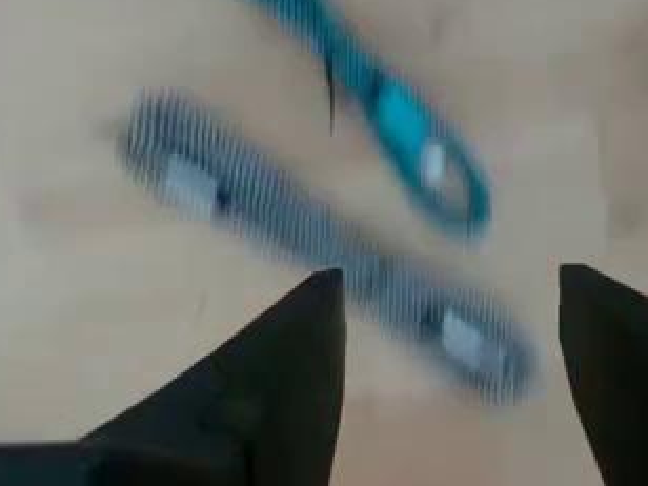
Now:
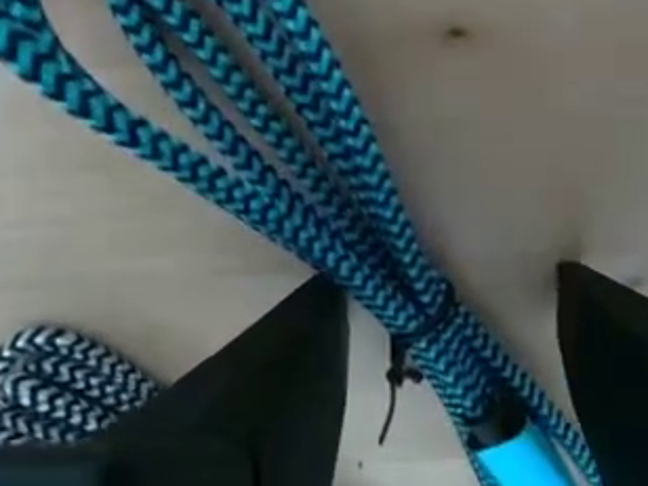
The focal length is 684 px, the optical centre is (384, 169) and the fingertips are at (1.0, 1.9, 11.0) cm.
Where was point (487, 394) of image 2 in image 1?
[368, 80]
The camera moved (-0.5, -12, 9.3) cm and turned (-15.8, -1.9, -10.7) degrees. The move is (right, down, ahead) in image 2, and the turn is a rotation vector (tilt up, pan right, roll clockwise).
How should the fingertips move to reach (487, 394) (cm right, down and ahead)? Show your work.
In image 1: (368, 80)
Lens distortion: small
Without the rotation = (368, 80) rotated by (15.8, 1.9, 10.7) degrees = (427, -123)
Parallax in y = -123 - 394 = -517 px
Pixels from centre = -123 - 169 = -292 px
Depth = (focal length * move down - pixels from centre * move ahead) / parallax = (684 * (-12) - (-292) * 9.3) / (-517) = (-8208 - (-2715.6)) / (-517) = -5492.4 / (-517) = 10.6 cm
Right of the camera = (x - centre x) * depth / focal length = (487 - 384) * 10.6 / 684 = 1.6 cm
Down from the camera = (y - centre y) * depth / focal length = (394 - 169) * 10.6 / 684 = 3.5 cm
From the fingertips = (right, down, depth) - fingertips = (1.6, 3.5, 10.6) - (1.0, 1.9, 11.0) = (0.6, 1.6, -0.4) cm
Would the fingertips close on that exact spot? maybe
